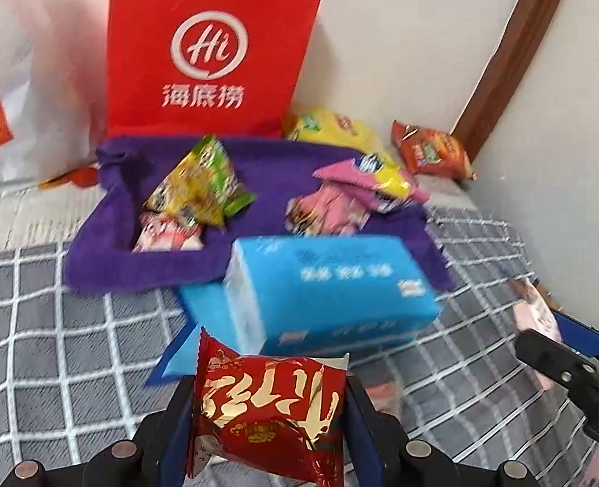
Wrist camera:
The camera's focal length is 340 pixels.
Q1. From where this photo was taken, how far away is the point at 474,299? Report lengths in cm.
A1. 37.2

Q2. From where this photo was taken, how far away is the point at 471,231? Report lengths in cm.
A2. 49.2

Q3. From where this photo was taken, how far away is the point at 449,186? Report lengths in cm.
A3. 61.5

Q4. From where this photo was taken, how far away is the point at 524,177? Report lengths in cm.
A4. 59.6

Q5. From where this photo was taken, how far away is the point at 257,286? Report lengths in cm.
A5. 22.2

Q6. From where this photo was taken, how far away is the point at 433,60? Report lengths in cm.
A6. 55.3

